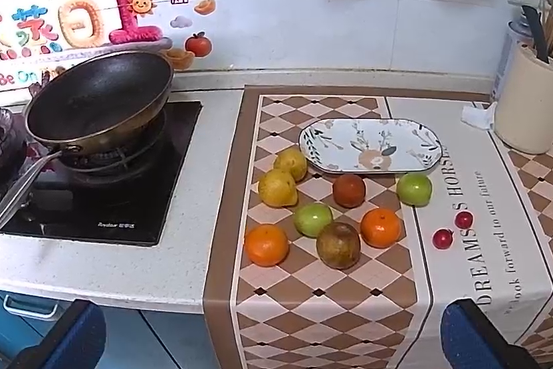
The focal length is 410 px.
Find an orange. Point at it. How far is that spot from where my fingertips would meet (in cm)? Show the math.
Where the fingertips would meet: pixel (271, 287), depth ≈ 13.1 cm
Orange: pixel (267, 245), depth ≈ 58.9 cm
Forward = object depth − fingertip depth = 58.9 − 13.1 = 45.8 cm
Right of the fingertips ≈ -0.6 cm
Down from the fingertips ≈ 5.9 cm
Distance = √(forward² + right² + down²) = √(45.8² + (-0.6)² + 5.9²) = 46.2 cm
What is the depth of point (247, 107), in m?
0.90
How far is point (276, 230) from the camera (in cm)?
60.3
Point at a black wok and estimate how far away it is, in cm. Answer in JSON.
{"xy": [111, 95], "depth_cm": 81.9}
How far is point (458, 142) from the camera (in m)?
0.80
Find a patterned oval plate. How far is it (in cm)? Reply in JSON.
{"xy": [359, 146], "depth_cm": 78.6}
